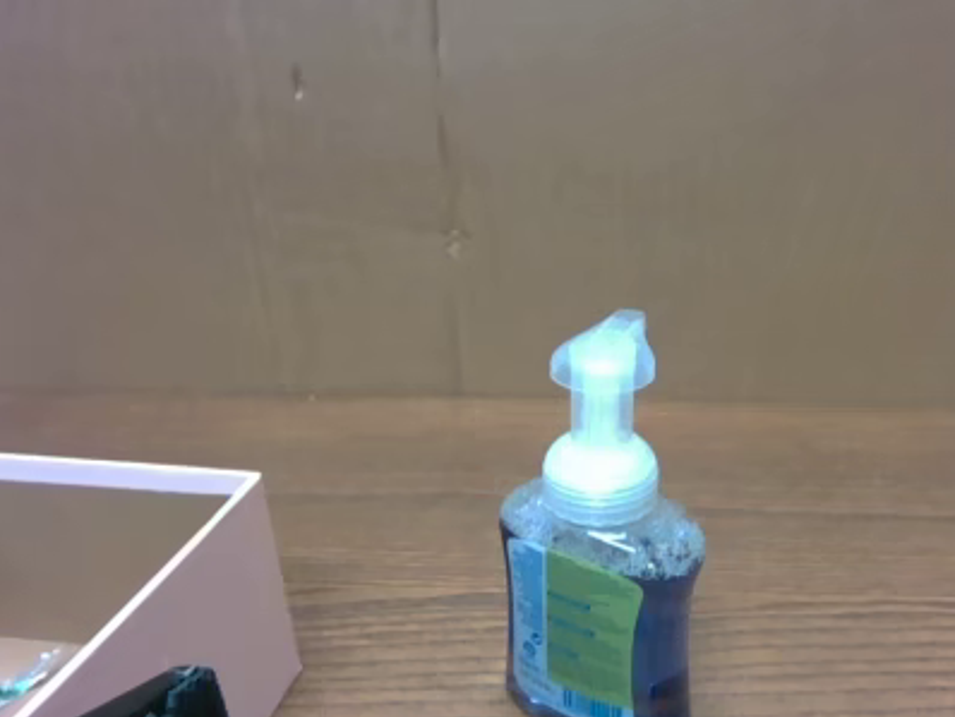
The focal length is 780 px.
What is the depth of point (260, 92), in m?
0.540
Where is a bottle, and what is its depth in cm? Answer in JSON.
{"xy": [603, 543], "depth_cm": 27.6}
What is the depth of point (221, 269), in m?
0.597
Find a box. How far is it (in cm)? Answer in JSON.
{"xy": [1, 555], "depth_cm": 34.6}
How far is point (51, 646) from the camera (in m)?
0.365
